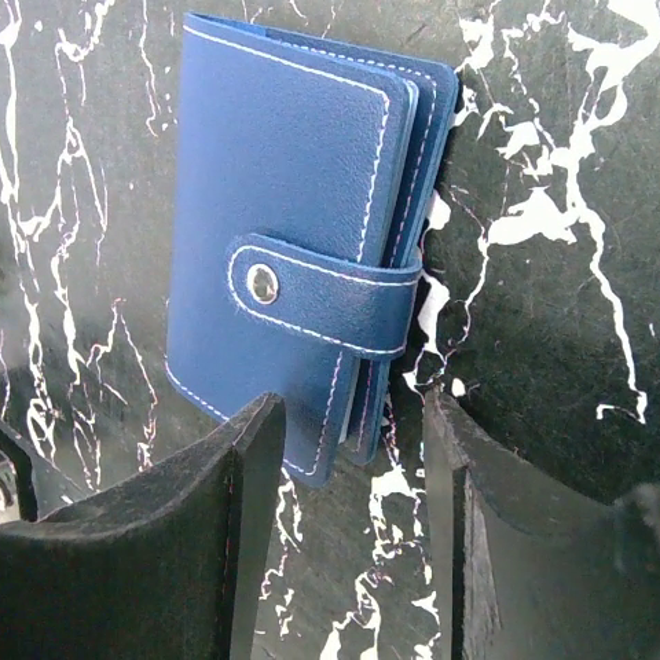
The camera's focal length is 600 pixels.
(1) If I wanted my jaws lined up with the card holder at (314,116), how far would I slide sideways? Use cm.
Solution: Left: 0.6 cm.
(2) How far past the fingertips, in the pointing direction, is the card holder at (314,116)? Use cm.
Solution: Around 3.3 cm.
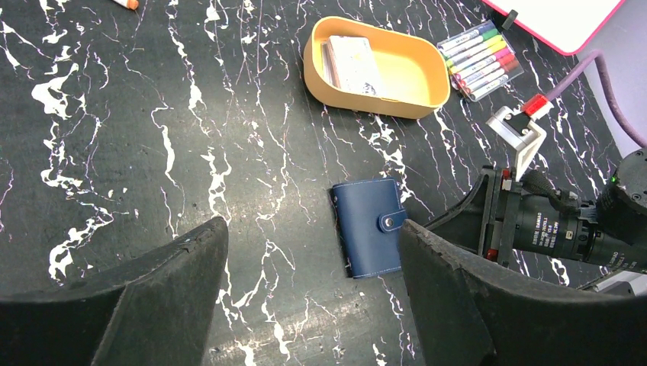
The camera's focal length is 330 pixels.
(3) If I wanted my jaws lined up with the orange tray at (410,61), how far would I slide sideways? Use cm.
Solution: Right: 13.1 cm.
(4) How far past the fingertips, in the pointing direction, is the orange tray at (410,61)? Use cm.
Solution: Around 34.5 cm.
